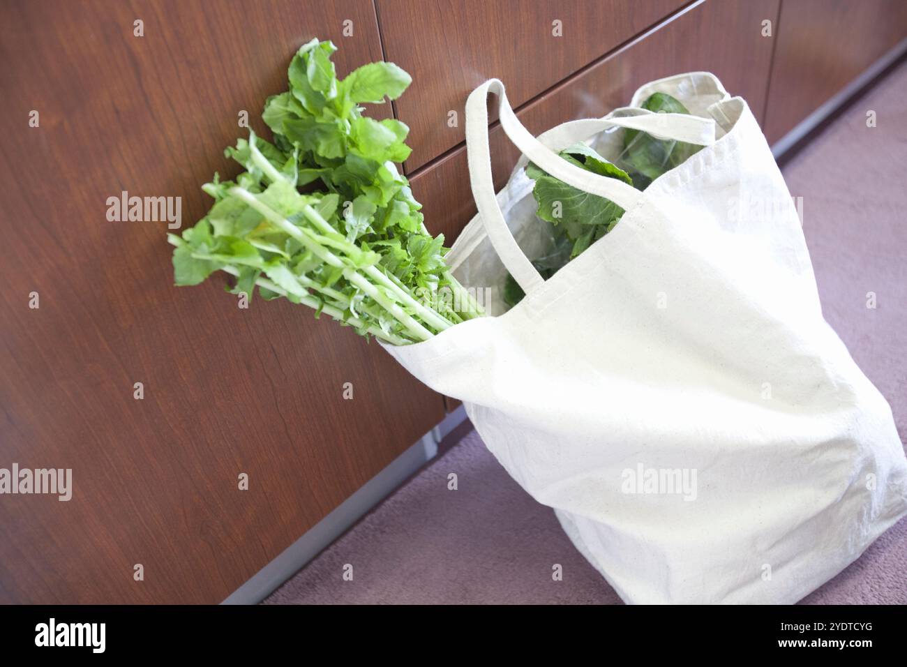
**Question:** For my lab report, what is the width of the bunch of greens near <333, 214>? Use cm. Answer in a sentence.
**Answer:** The breadth of the bunch of greens near <333, 214> is about 20.8 cm.

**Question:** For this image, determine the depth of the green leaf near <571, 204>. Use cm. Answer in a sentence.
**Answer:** Looking through the camera, the green leaf near <571, 204> is about 102.2 cm away.

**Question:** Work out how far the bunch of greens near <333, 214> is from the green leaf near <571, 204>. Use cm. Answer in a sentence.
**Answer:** As the crow flies, the bunch of greens near <333, 214> to the green leaf near <571, 204> is 22.3 cm.

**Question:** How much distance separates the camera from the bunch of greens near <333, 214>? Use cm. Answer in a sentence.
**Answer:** The bunch of greens near <333, 214> appears at a camera distance of 92.7 cm.

